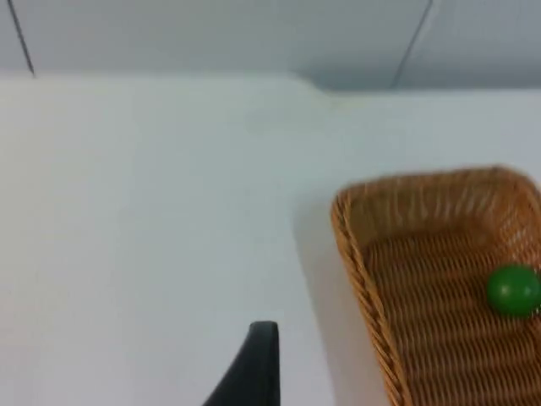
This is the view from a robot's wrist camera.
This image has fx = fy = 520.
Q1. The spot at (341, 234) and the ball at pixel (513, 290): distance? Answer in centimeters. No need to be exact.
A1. 15 centimetres

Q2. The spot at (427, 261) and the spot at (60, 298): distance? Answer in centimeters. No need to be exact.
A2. 32 centimetres

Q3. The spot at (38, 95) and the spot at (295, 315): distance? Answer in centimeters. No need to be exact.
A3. 35 centimetres

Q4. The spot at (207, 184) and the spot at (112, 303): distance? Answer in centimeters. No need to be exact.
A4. 15 centimetres

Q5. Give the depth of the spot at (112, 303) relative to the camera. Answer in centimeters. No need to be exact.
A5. 44 centimetres

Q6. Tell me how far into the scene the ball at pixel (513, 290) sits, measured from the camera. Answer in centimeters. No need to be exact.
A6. 44 centimetres

